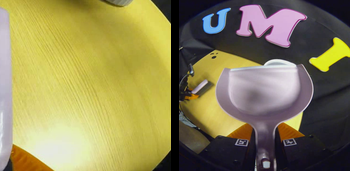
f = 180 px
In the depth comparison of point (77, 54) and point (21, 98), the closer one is point (21, 98).
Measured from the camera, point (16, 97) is 0.189 metres away.
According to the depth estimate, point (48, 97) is 0.211 metres from the camera.
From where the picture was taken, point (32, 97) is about 0.199 metres away.
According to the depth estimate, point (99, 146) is 0.235 metres from the camera.
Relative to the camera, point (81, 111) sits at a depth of 0.232 metres.
